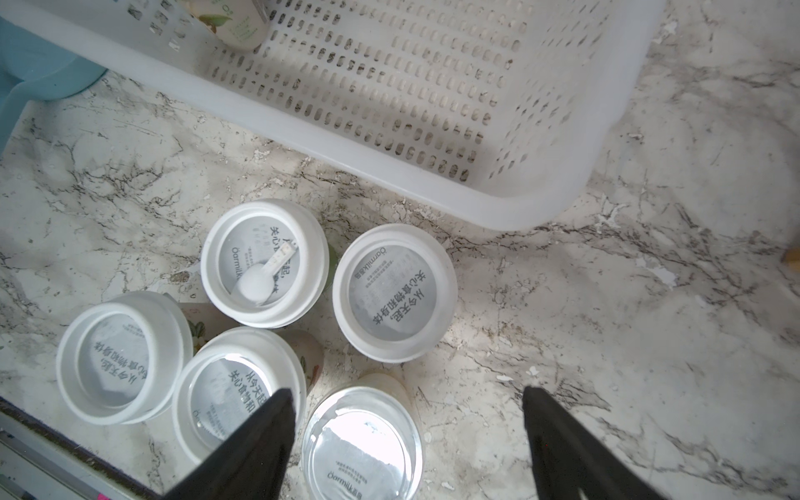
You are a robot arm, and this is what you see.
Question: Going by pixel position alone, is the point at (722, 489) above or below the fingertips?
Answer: below

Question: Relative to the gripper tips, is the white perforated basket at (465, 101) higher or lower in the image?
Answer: higher

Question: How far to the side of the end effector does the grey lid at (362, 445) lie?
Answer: left: 23 millimetres

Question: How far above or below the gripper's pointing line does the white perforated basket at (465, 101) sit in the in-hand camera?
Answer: up: 85 millimetres

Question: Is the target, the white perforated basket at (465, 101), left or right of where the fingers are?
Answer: right

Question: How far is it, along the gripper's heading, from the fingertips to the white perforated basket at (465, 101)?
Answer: around 195 millimetres

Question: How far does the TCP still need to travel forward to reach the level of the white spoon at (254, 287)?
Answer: around 70 millimetres

